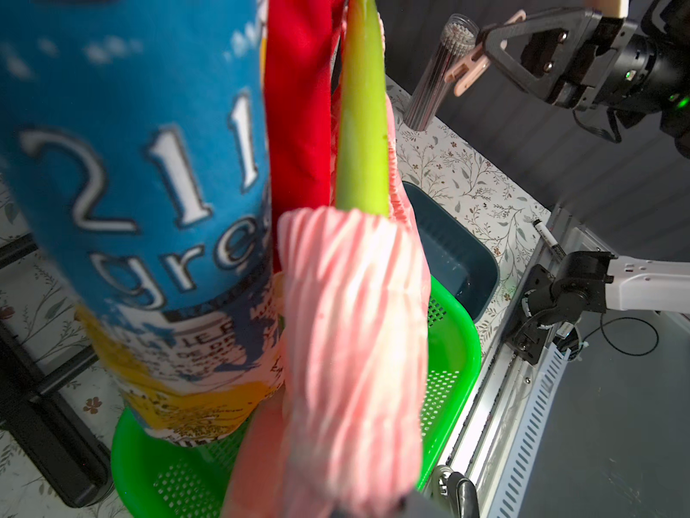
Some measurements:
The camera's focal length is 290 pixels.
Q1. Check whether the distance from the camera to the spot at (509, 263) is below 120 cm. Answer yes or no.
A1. Yes

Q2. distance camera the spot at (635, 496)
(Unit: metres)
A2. Roughly 0.450 m

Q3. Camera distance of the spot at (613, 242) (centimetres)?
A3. Roughly 67.6 cm

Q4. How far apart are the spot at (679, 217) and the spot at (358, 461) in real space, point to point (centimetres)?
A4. Roughly 86.5 cm

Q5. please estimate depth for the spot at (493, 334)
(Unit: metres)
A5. Roughly 0.508 m

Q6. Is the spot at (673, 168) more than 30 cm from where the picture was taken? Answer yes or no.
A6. Yes

